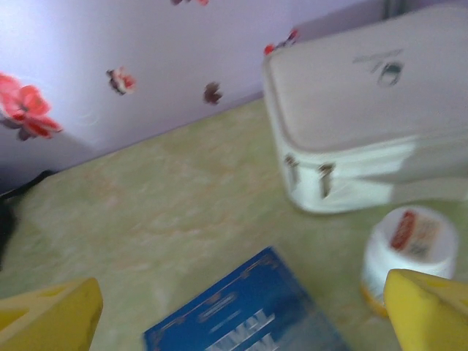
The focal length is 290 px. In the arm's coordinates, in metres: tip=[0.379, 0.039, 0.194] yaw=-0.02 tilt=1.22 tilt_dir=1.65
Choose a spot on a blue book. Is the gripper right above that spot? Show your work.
Blue book: at (240, 322)
Where the gripper would land: below the picture
Error right in the picture ≈ -0.044 m
Error up in the picture ≈ 0.041 m
Picture right, in the arm's axes = (cos(yaw), sin(yaw)) = (cos(-0.02), sin(-0.02)) = (1.000, -0.020)
Picture up, in the arm's axes = (-sin(yaw), cos(yaw)) = (0.020, 1.000)
Move = error right × picture right + error up × picture up = -0.044 × (1.000, -0.020) + 0.041 × (0.020, 1.000) = (-0.043, 0.042) m
Target = tip + move = (0.379, 0.039) + (-0.043, 0.042) = (0.336, 0.081) m
Distance to move = √((-0.043)² + 0.042²) = 0.060 m
Lined up (within 0.02 m)? 0.060 ≥ 0.02, so no
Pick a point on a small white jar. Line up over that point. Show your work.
Small white jar: at (411, 245)
Where the gripper would land: below the picture
Error right in the picture ≈ 0.081 m
Error up in the picture ≈ 0.046 m
Picture right, in the arm's axes = (cos(yaw), sin(yaw)) = (cos(-0.02), sin(-0.02)) = (1.000, -0.020)
Picture up, in the arm's axes = (-sin(yaw), cos(yaw)) = (0.020, 1.000)
Move = error right × picture right + error up × picture up = 0.081 × (1.000, -0.020) + 0.046 × (0.020, 1.000) = (0.082, 0.044) m
Target = tip + move = (0.379, 0.039) + (0.082, 0.044) = (0.461, 0.083) m
Distance to move = √(0.082² + 0.044²) = 0.093 m
Lined up before the move (within 0.02 m)? 0.093 ≥ 0.02, so no
